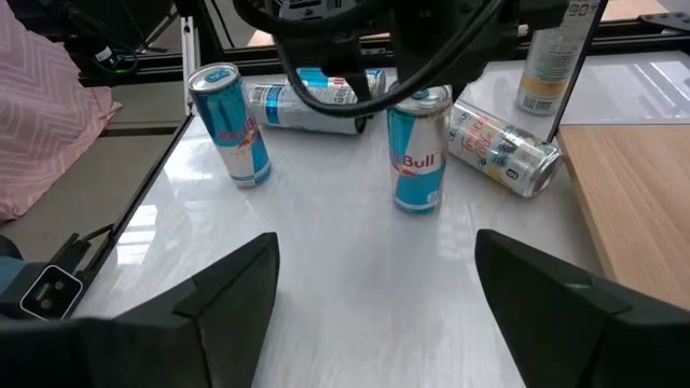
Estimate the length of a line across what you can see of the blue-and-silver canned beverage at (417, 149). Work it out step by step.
Physical span ≈ 4.8 cm
Endpoints: (389, 149), (445, 149)
Apparent span = 445 - 389 = 56 px
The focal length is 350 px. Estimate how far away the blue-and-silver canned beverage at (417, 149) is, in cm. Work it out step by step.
Depth = focal length × physical span / apparent span = 350 × 4.8 / 56 = 30.0 cm
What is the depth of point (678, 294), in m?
0.24
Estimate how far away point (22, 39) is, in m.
1.70
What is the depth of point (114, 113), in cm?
219.7
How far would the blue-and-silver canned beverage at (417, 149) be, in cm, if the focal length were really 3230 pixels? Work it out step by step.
Depth = focal length × physical span / apparent span = 3230 × 4.8 / 56 = 276.9 cm
